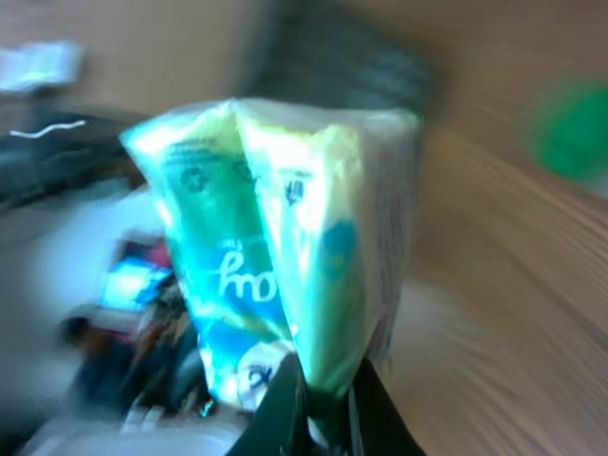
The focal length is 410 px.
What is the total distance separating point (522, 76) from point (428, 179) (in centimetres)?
15.9

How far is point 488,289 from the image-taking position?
1.244 feet

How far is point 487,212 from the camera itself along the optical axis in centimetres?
40.4

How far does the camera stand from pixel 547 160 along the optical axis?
25.9 centimetres

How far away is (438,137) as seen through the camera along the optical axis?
1.682 ft

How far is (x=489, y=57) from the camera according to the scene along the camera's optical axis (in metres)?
0.458

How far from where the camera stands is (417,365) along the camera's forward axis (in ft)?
1.464

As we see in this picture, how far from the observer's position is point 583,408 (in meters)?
0.273

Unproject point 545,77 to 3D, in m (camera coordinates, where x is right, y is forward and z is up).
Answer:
(0.233, 0.375, 0.145)

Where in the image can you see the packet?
(280, 241)

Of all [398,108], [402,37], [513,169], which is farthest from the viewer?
[402,37]

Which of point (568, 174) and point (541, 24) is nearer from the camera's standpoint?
point (568, 174)

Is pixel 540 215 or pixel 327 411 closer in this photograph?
pixel 327 411

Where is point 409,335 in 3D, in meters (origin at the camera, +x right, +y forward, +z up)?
(0.125, 0.473, -0.126)

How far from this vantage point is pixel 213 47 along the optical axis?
0.885 m

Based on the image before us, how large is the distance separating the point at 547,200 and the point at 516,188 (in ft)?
0.132

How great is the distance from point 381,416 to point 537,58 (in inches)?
17.38

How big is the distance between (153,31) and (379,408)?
3.170 ft
